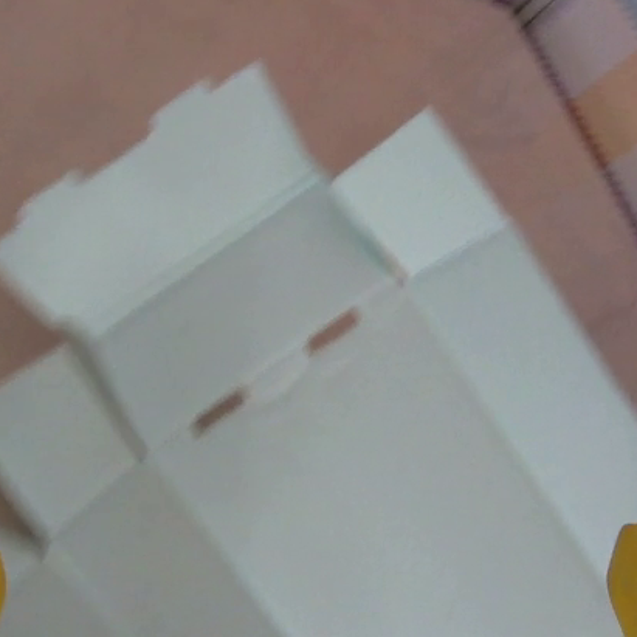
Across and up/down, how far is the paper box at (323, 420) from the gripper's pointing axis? 0.7 cm right and 4.1 cm down
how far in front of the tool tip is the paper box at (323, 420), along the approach around 9.6 cm
